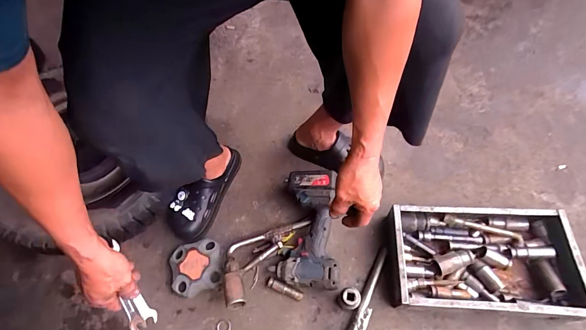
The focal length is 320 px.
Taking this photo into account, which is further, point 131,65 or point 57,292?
point 57,292

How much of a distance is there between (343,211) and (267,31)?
0.800 meters

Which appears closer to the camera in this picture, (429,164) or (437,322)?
(437,322)

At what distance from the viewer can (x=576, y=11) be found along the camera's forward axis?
106.0 centimetres

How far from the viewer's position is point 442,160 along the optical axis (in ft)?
2.766

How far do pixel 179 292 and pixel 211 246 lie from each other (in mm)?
111

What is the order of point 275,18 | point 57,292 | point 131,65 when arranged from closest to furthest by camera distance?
1. point 131,65
2. point 57,292
3. point 275,18

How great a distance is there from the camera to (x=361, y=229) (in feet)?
2.425

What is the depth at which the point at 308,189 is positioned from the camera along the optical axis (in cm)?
71.1

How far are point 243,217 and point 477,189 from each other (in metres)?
0.573

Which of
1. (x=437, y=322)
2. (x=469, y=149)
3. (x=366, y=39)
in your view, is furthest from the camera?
(x=469, y=149)

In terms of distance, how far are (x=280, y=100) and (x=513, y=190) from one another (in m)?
0.649

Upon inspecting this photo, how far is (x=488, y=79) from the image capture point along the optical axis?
3.221 feet

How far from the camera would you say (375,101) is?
1.272ft

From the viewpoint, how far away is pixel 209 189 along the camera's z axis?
0.747m

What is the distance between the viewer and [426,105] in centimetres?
53.5

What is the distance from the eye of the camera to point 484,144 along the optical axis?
863 mm

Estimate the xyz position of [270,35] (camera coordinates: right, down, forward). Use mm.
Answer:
(-74, -428, 1068)

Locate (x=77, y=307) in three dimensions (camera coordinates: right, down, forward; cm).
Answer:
(-47.3, 31.2, 70.7)

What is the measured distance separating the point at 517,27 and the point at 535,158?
53.1 cm

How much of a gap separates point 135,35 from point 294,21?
0.781 metres

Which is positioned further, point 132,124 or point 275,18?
point 275,18

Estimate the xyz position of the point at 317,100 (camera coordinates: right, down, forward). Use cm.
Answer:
(7.0, -18.6, 92.4)
